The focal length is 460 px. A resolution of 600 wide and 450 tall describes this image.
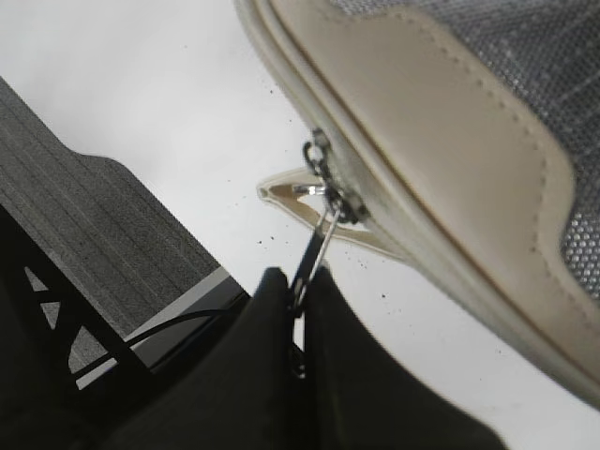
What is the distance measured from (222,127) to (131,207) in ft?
3.518

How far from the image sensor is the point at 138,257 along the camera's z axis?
4.225 feet

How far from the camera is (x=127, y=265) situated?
1.308 metres

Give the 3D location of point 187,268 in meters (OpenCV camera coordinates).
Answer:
(-0.300, 0.160, 1.212)

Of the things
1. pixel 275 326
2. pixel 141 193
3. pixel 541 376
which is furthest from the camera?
pixel 141 193

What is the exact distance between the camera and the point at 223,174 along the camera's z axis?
302 millimetres

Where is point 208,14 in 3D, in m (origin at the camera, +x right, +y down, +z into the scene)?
(-0.060, -0.124, 0.297)

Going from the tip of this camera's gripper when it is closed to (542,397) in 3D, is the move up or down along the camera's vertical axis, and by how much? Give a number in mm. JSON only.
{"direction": "down", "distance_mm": 66}

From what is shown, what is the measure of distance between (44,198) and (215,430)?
1.597 meters

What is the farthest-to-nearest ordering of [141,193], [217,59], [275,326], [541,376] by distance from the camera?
[141,193] → [217,59] → [541,376] → [275,326]

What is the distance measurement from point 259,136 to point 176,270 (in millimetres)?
1015

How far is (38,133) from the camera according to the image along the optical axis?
4.697 feet

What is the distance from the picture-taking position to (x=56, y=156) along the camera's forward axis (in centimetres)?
140.3

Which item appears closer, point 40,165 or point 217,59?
point 217,59

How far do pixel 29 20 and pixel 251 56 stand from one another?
22.5cm

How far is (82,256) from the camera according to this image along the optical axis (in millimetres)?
1385

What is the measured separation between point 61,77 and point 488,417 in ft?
1.243

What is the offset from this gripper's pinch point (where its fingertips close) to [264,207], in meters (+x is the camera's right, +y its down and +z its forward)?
(-0.022, -0.026, 0.167)

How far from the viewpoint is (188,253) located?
120.6 centimetres

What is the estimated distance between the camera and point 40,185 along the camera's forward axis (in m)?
1.446

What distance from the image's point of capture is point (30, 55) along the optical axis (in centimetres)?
38.4

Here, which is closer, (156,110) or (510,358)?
(510,358)

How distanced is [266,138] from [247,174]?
0.088 ft

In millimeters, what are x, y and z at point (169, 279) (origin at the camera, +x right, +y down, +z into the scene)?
(-359, 194, 1245)

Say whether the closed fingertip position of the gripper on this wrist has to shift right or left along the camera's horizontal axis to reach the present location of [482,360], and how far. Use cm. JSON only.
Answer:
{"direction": "right", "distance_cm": 9.3}

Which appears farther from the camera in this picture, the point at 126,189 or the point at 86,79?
the point at 126,189

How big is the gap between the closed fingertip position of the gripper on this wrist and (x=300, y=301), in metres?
0.017
